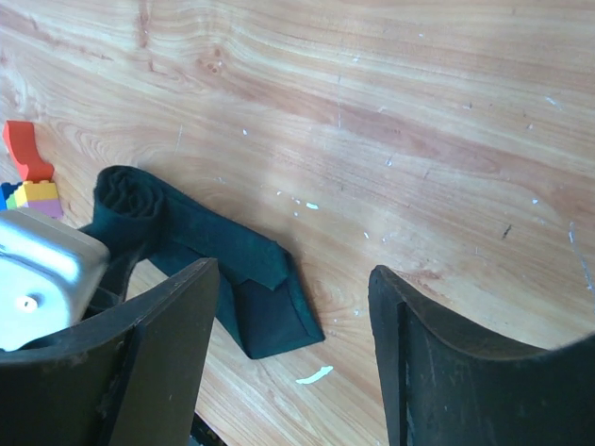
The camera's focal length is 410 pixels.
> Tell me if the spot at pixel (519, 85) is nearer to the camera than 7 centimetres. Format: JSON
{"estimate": false}
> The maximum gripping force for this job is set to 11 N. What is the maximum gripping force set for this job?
The maximum gripping force is set to 11 N.
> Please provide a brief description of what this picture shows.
A gripper is positioned above a worn wooden surface on which lies a dark piece of fabric, with several colourful toy-like pieces at the left edge.
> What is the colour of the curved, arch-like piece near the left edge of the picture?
The curved piece is orange-red.
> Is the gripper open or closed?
It is open.
